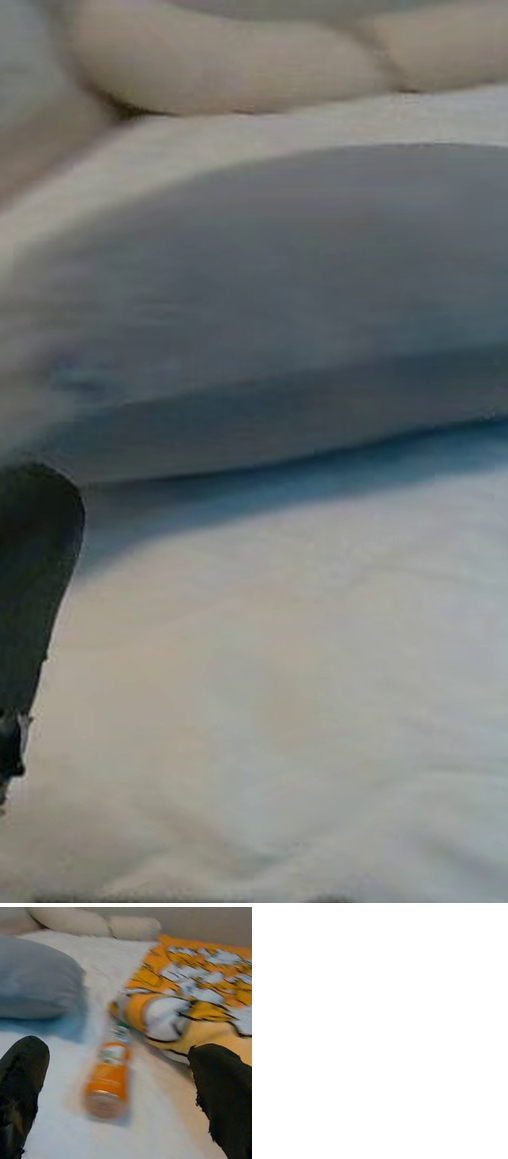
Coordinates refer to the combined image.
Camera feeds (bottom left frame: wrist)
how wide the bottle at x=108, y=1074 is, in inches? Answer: Somewhere near 2.0 inches.
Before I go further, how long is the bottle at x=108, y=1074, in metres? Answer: It's about 0.106 metres long.
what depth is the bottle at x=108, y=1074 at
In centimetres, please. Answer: 27.0 centimetres or so.
